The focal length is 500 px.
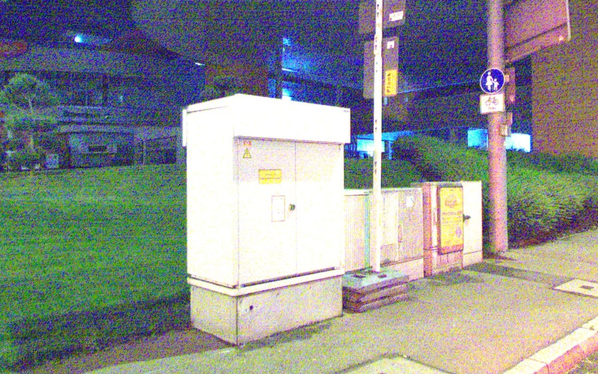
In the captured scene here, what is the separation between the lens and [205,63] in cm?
4907

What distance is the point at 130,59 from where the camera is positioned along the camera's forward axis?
49.6 metres

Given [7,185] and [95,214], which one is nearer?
[95,214]

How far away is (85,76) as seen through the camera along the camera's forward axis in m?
47.8

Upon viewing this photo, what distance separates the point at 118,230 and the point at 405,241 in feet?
12.4

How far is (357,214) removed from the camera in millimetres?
5490

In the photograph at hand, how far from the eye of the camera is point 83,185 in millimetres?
10331

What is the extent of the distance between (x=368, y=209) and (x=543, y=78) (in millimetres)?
24192

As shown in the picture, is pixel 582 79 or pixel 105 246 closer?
pixel 105 246

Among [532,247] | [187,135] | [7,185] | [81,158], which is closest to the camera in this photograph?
[187,135]

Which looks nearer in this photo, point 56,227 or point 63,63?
point 56,227

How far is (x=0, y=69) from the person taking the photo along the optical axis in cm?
4687

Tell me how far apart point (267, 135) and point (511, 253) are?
5.56 meters

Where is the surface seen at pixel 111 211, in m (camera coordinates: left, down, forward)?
(2.85, 0.36, 7.54)

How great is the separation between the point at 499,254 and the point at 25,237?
22.0 ft

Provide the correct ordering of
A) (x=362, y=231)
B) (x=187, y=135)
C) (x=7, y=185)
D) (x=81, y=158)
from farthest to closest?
(x=81, y=158) → (x=7, y=185) → (x=362, y=231) → (x=187, y=135)

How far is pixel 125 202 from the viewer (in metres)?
8.57

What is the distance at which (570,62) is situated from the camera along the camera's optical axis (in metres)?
24.9

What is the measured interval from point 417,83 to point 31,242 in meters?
55.1

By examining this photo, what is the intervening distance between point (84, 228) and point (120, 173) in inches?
223

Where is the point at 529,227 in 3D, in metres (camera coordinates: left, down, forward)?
(-4.28, 0.73, 9.36)

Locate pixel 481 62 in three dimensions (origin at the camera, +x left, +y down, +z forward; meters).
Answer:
(-17.09, -11.29, 46.71)

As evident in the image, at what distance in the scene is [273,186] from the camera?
4.15 meters
